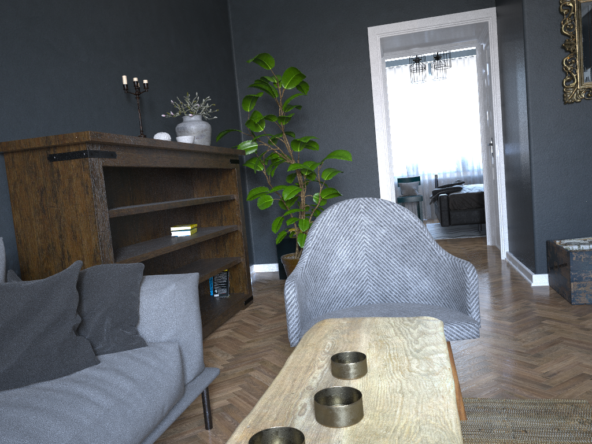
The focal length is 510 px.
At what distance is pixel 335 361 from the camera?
36.8 inches

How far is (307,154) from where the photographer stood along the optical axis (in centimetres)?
512

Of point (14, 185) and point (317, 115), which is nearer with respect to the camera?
point (14, 185)

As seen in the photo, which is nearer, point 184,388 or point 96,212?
point 184,388

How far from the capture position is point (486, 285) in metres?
3.81

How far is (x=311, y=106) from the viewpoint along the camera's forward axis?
5.06 metres

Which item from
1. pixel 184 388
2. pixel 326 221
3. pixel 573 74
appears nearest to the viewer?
pixel 184 388

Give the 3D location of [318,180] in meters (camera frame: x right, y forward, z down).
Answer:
(0.18, 3.99, -0.39)

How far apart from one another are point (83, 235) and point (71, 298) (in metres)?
0.72

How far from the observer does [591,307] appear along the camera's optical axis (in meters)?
3.03

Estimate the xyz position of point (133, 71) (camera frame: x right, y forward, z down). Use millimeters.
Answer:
(-1042, 3281, -1013)

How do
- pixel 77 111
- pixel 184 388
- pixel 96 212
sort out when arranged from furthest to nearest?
1. pixel 77 111
2. pixel 96 212
3. pixel 184 388

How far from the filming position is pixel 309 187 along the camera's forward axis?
515cm

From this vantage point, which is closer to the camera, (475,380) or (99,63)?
(475,380)

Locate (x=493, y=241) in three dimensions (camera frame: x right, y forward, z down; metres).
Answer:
(2.18, 5.67, 0.13)

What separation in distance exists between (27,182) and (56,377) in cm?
108

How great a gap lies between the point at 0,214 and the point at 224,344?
1364mm

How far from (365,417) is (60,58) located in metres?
2.54

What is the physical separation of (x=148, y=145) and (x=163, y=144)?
15 centimetres

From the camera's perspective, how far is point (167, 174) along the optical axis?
140 inches

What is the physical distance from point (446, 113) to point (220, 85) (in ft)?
17.9

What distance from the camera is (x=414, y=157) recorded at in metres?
9.26

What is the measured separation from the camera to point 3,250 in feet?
5.77
